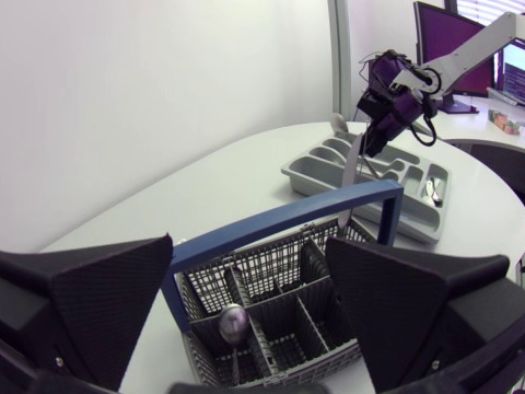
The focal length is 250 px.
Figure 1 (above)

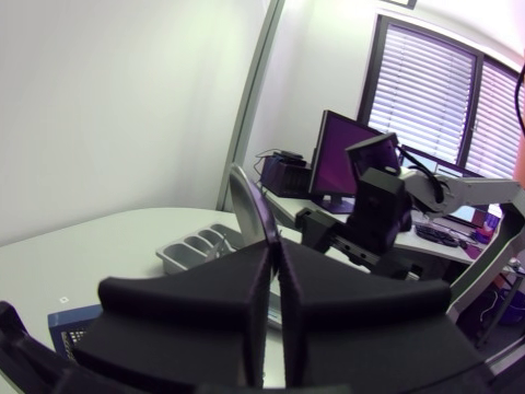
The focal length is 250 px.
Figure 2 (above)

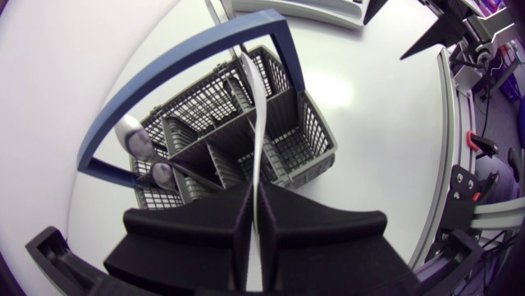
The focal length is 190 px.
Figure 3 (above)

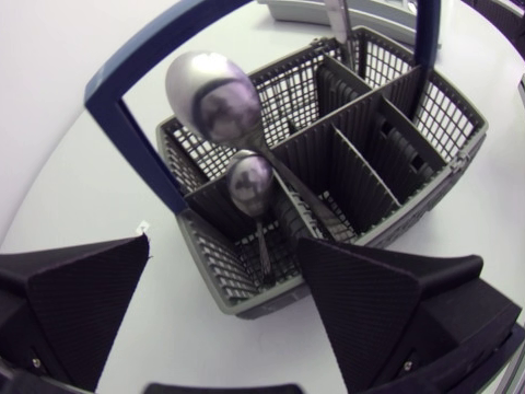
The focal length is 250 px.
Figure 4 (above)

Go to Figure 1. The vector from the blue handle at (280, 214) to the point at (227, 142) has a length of 715 millimetres.
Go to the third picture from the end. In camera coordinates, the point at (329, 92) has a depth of 2014 millimetres.
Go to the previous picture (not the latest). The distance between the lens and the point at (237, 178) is 227 millimetres.
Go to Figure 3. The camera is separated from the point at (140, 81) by 93 millimetres.
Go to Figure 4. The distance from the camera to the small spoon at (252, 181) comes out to 140 millimetres.
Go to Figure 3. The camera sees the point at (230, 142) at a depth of 218 millimetres.
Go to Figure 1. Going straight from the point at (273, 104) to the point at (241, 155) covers 342 millimetres.
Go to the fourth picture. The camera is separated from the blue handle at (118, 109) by 84 millimetres.
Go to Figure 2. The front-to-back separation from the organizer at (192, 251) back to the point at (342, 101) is 1407 millimetres.
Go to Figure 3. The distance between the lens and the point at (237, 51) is 372 millimetres.
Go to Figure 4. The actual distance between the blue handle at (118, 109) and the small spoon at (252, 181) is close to 81 millimetres.
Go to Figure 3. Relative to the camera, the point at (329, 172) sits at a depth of 253 millimetres.
